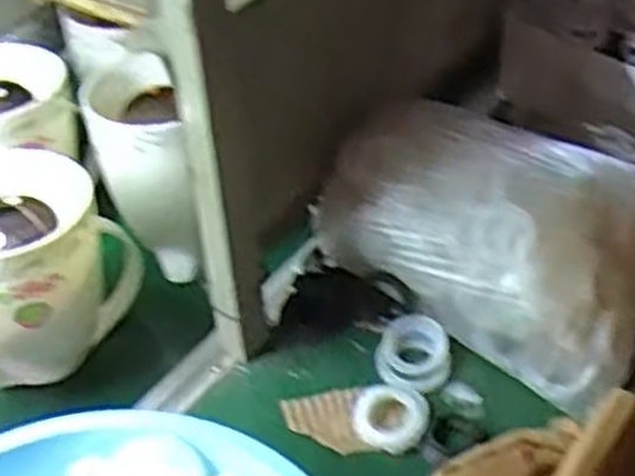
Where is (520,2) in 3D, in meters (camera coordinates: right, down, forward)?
(0.261, -0.301, 1.214)

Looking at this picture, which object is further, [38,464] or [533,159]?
[533,159]

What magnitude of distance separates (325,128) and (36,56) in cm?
35.7

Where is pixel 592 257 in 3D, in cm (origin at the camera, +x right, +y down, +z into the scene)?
(24.5, 1.8, 84.1)

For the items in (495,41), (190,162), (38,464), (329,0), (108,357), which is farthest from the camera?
(495,41)

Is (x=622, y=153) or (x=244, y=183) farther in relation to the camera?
(x=622, y=153)

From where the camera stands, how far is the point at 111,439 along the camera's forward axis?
0.69 m

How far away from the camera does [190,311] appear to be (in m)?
1.01

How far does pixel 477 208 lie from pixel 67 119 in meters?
0.43

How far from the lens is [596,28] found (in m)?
1.13

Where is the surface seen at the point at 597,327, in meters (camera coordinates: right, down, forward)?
(0.245, 0.078, 0.827)

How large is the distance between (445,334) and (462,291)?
0.05 meters

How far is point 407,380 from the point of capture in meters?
0.88

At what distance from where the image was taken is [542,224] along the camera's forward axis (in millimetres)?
844

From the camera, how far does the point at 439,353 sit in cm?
90.5

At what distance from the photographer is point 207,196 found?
2.600 feet

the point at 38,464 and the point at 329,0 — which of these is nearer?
the point at 38,464

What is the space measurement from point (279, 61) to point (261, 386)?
0.982 ft

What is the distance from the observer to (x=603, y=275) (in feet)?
2.77

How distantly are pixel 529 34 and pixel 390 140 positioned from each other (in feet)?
1.18

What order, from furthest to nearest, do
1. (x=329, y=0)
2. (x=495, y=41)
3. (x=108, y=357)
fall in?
(x=495, y=41)
(x=108, y=357)
(x=329, y=0)

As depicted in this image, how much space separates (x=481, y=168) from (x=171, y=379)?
1.157ft

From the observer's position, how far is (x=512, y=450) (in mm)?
761
